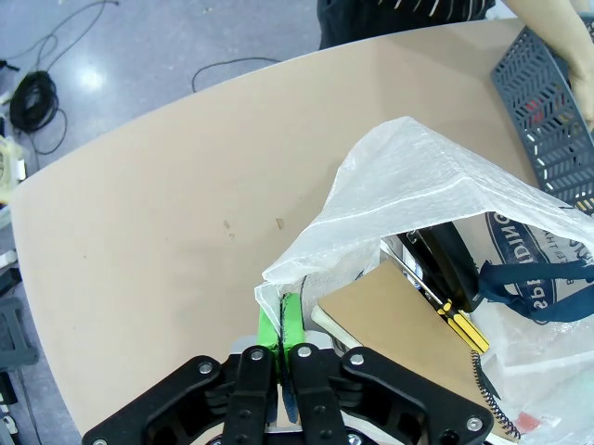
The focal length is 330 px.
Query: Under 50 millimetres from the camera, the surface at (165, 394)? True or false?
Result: False
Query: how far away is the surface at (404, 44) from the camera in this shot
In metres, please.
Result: Somewhere near 0.387 metres.
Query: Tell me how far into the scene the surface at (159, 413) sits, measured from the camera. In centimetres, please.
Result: It's 8.1 centimetres away.
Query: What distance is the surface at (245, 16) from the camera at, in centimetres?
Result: 139.6 centimetres from the camera.
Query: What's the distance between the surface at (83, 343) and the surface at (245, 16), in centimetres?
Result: approx 162.3 centimetres
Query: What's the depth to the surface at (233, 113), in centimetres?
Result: It's 37.6 centimetres away.
